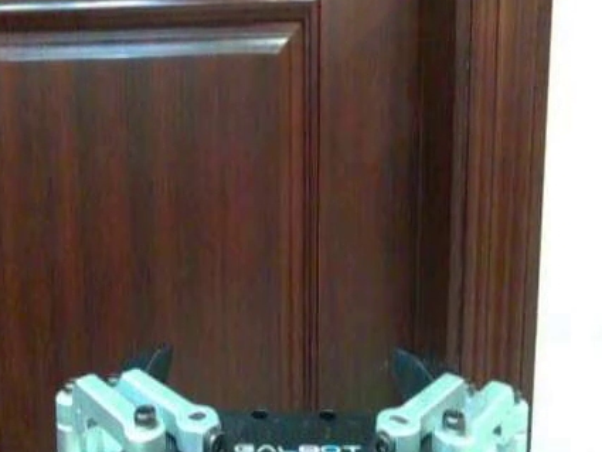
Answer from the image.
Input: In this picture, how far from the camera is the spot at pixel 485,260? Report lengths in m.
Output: 0.449 m
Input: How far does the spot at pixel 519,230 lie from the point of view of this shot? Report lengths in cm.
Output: 44.0 cm
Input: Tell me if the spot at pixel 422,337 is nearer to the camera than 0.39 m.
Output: No
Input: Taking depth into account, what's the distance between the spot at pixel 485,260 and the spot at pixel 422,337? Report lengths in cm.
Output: 11.0 cm
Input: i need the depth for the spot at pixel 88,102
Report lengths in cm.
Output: 50.8 cm
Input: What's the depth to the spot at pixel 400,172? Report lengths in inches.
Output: 21.3 in
